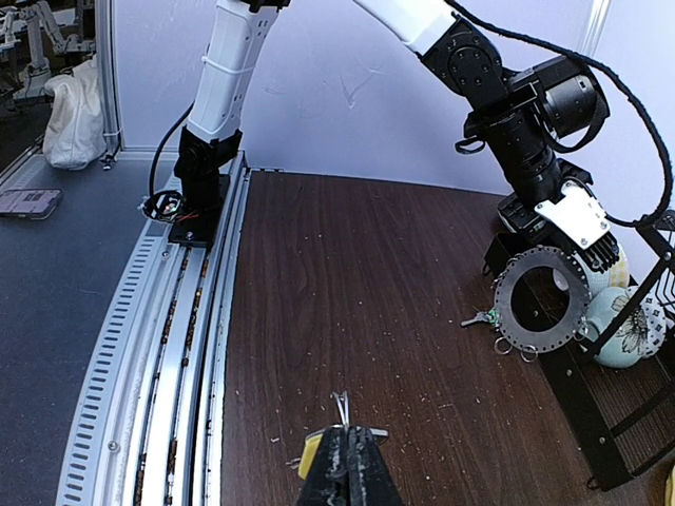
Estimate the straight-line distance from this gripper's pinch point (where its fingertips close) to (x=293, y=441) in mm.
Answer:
260

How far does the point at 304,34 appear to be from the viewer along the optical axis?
58.3cm

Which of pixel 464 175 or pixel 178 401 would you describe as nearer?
pixel 178 401

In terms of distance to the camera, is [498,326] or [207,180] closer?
[498,326]

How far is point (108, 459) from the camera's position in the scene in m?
0.247

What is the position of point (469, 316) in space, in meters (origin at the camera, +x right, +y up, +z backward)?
(0.180, -0.094, -0.477)

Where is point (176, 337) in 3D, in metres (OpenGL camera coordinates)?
(-0.189, -0.101, -0.372)

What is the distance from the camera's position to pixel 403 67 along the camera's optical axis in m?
0.643

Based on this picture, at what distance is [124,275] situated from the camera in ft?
1.377

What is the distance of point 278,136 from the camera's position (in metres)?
0.709

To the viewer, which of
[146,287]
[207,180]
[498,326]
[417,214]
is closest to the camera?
[146,287]

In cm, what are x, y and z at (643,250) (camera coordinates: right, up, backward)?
(57.3, -0.1, -51.2)

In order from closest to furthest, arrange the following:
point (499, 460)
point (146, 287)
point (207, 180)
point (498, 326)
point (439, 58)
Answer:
point (439, 58), point (499, 460), point (146, 287), point (498, 326), point (207, 180)

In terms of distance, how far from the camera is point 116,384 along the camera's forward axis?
308 millimetres

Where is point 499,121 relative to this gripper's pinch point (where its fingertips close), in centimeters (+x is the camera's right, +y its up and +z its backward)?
(13.8, 16.9, -19.2)

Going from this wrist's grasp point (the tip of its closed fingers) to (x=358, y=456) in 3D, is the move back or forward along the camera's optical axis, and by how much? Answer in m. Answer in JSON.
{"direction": "back", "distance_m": 0.018}

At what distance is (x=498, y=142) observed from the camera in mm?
299

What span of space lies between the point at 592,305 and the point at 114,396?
606mm

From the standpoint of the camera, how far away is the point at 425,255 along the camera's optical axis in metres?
0.567

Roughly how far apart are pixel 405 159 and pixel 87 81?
72.2cm

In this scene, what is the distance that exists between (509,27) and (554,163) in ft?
1.641

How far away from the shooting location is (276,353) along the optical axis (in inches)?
15.21

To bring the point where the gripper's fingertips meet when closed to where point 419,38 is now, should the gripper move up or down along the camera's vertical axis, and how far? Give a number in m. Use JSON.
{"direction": "up", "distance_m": 0.240}

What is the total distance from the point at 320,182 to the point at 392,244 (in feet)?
0.673

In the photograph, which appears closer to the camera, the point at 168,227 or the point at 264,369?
the point at 264,369

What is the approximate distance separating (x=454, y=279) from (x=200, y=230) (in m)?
0.388

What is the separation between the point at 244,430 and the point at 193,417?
0.175 feet
